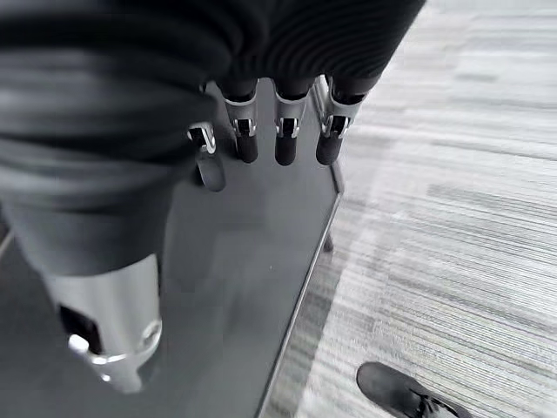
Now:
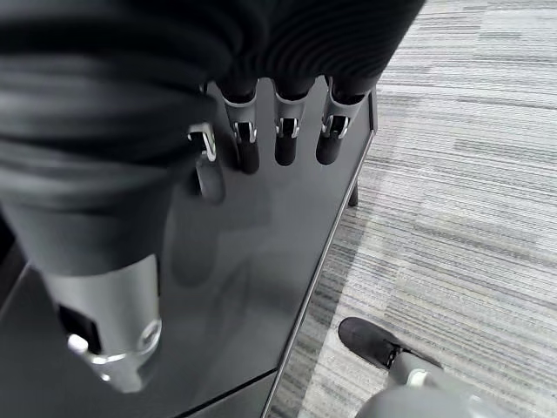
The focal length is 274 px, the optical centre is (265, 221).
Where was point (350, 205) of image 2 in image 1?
[326, 250]
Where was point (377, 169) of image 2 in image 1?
[352, 212]
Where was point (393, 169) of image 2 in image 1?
[369, 213]
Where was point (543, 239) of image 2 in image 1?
[518, 294]
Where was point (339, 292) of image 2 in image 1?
[315, 346]
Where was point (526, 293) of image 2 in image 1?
[502, 352]
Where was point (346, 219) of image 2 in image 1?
[322, 265]
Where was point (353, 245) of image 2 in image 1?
[329, 293]
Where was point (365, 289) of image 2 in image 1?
[341, 344]
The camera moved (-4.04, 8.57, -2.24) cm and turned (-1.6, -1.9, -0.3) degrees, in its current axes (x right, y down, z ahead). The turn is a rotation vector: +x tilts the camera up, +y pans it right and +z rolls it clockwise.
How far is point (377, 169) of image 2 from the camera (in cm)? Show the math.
In image 1: (352, 212)
Lens distortion: small
Corrected for the turn = (352, 212) rotated by (1.6, 1.9, 0.3) degrees = (362, 205)
Shift in y = 205 - 169 = 36 px
Pixels from centre = 205 - 221 = -16 px
Depth = (focal length * move down - pixels from centre * move ahead) / shift = (274 * 8.57 - (-16) * (-2.24)) / 36 = (2348.18 - 35.84) / 36 = 2312.34 / 36 = 64.2 cm
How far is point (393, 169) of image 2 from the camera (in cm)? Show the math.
In image 1: (369, 213)
Lens distortion: small
Corrected for the turn = (369, 213) rotated by (1.6, 1.9, 0.3) degrees = (380, 206)
Shift in y = 206 - 169 = 37 px
Pixels from centre = 206 - 221 = -15 px
Depth = (focal length * move down - pixels from centre * move ahead) / shift = (274 * 8.57 - (-15) * (-2.24)) / 37 = (2348.18 - 33.6) / 37 = 2314.58 / 37 = 62.6 cm
